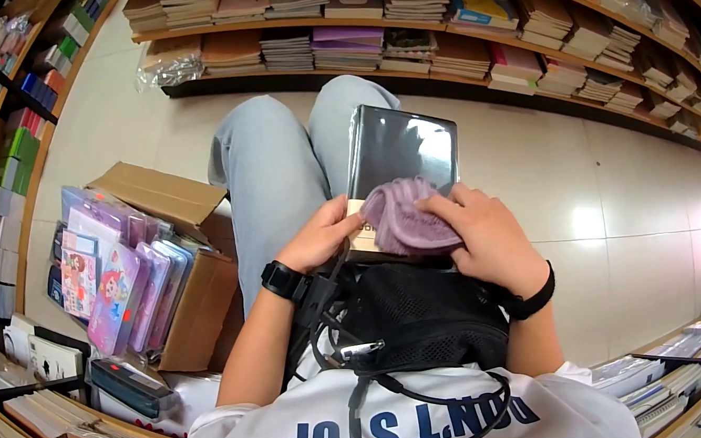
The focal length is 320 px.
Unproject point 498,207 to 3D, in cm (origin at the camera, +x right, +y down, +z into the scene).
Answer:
(16.5, -1.1, 33.3)

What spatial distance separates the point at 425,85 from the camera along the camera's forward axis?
0.952 meters

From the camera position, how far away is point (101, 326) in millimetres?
445

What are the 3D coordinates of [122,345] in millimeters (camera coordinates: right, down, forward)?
(-422, 245, 458)

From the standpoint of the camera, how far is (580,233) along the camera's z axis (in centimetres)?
95.3

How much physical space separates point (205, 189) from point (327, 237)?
0.475 metres

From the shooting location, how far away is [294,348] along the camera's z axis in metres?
0.384

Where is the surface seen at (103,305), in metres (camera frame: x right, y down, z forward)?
(-0.460, 0.173, 0.458)

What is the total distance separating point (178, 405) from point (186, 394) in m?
0.047

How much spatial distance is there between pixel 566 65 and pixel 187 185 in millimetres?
1200

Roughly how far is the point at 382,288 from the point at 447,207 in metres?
0.116

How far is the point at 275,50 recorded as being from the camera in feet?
2.635

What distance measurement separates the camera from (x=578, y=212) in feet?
3.171

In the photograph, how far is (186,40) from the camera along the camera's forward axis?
2.508 feet

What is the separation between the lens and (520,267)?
0.940ft

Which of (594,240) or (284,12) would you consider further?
(594,240)

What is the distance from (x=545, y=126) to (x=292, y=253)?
3.548 ft

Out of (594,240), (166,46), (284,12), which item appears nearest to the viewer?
(284,12)

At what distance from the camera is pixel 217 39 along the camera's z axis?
840mm

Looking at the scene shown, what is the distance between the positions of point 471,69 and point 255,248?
85.3 cm

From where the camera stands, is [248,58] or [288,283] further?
[248,58]

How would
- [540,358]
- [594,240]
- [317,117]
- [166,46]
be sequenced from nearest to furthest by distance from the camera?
[540,358] → [317,117] → [166,46] → [594,240]
